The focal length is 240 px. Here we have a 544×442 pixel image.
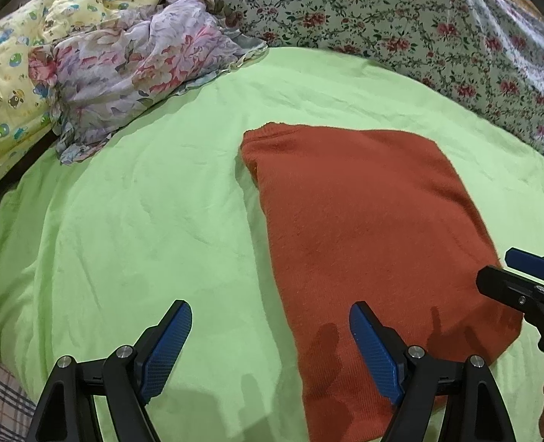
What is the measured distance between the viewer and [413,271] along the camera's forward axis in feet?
0.496

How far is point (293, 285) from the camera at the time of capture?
153 millimetres

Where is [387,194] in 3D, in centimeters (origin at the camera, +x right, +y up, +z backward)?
(10.3, 2.5, -19.3)

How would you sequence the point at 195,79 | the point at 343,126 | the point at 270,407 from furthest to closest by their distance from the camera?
the point at 195,79
the point at 343,126
the point at 270,407

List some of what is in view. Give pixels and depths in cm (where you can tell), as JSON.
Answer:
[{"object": "crumpled floral cloth", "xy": [129, 78], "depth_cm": 28.2}, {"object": "rust-orange knitted garment", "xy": [363, 228], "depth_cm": 17.2}, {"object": "yellow cartoon-print quilt", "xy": [3, 86]}, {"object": "flower-patterned bedspread", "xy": [428, 32]}, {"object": "green sheet", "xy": [129, 228], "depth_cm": 21.6}]

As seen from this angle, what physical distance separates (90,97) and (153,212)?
25.7 cm

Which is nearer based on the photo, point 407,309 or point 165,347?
point 165,347

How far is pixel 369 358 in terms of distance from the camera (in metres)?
0.079

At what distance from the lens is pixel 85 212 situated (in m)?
0.229

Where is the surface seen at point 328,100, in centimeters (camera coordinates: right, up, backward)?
(8.9, 19.3, -33.5)

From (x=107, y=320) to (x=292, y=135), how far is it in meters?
0.261

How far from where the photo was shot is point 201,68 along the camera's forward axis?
0.365 metres

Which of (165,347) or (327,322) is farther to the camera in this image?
(327,322)

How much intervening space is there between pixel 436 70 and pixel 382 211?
0.401 meters

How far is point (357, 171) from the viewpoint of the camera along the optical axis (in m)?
0.213

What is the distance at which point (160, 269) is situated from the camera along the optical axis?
19.2 centimetres

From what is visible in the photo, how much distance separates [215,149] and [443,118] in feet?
1.302

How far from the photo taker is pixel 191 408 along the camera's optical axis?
0.127m
